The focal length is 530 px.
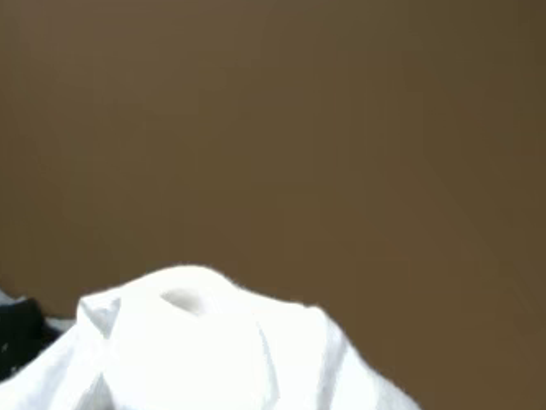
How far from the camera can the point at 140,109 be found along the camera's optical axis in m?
0.634

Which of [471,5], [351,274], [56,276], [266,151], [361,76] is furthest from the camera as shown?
[56,276]

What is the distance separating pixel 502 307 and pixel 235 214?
13.96 inches

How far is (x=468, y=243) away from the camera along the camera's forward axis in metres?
0.619

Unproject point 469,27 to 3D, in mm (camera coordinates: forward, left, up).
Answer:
(523, -194, 174)

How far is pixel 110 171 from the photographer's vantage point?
0.675 m

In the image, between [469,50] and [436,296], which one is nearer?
[469,50]

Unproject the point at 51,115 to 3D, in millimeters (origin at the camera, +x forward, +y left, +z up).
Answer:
(660, 263, 106)

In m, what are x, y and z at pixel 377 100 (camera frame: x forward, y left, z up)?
(0.574, -0.113, 0.111)

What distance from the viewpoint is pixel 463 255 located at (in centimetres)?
62.6

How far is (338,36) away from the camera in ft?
1.821

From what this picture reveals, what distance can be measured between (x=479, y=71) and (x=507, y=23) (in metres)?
0.050

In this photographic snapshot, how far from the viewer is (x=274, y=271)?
2.259ft

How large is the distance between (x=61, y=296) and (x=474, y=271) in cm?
57.0

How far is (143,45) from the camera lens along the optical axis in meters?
0.603

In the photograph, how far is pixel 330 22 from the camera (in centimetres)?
55.1

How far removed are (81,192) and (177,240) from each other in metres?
0.136

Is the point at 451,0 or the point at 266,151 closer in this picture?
the point at 451,0

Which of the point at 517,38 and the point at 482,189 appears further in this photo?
the point at 482,189

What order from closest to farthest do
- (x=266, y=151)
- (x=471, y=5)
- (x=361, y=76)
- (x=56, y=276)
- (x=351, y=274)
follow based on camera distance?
(x=471, y=5)
(x=361, y=76)
(x=266, y=151)
(x=351, y=274)
(x=56, y=276)

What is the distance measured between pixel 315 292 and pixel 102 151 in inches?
12.55

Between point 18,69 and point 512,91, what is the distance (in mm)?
551

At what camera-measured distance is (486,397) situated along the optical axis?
70.5cm
